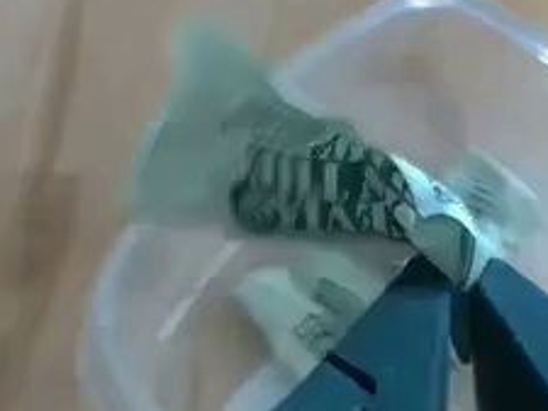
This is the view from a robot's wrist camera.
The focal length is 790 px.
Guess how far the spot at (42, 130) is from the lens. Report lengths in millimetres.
212 mm
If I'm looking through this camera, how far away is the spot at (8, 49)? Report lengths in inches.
8.8 in
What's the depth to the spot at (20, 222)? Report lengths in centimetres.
20.0 cm
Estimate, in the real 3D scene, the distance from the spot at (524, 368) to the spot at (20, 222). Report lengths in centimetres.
14.9 cm
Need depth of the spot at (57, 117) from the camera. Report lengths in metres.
0.216 m
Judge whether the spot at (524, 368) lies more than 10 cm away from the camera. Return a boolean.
False
